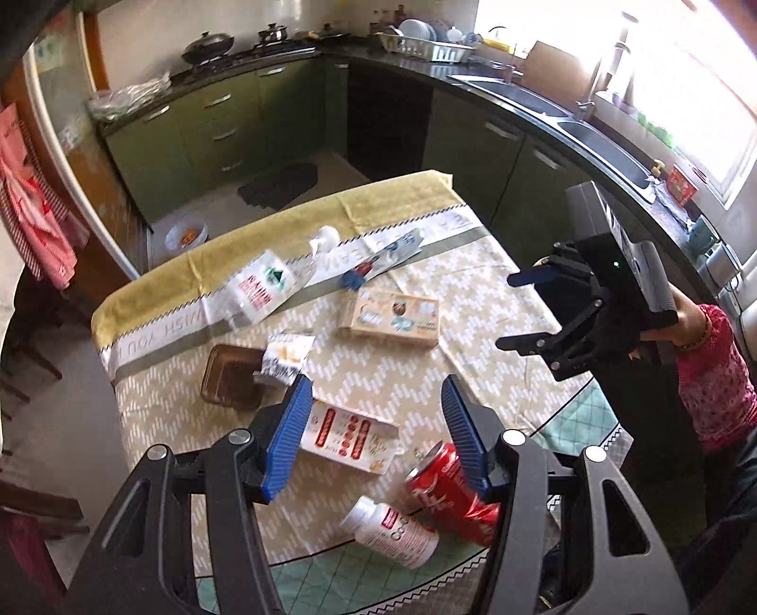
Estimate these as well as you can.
### If the two objects were slid sideways until they lined up along the camera's line of sight, which would be blocked from view, the white pill bottle at 392,529 or the flat blue-and-white wrapper at 383,258? Answer in JSON.
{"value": "the flat blue-and-white wrapper"}

### Suppose the sink at 556,111 and a cup placed at the exact middle of the image trade positions. Which way does the sink at 556,111 travel, right or left? Answer in JSON.
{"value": "left"}

